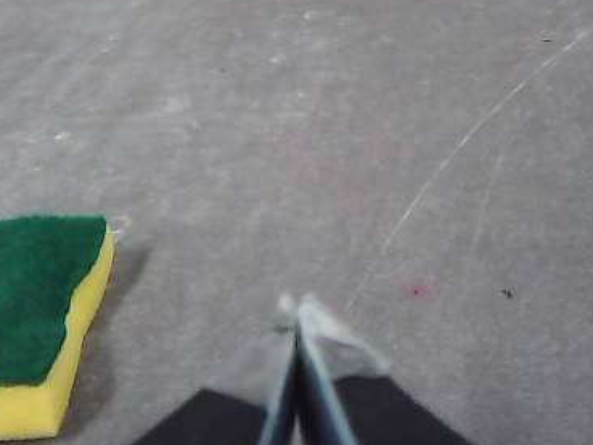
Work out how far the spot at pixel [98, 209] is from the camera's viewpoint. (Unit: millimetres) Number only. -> 392
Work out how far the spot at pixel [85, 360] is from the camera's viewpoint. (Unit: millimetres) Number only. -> 303
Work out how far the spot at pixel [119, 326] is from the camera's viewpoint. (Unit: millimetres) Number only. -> 317
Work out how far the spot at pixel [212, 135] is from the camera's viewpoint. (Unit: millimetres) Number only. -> 442
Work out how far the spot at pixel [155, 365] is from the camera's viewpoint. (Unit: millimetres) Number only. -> 295
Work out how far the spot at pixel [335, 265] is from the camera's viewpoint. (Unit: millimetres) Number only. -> 328
